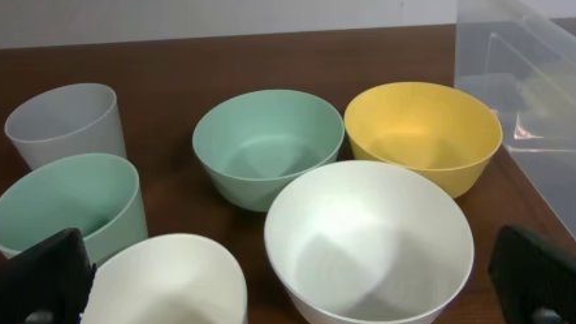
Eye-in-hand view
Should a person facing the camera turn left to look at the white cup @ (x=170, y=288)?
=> No
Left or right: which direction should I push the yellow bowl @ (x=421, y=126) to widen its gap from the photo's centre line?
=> Right
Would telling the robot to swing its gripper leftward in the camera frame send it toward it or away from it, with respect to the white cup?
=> Toward it
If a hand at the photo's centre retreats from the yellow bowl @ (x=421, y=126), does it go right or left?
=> Left
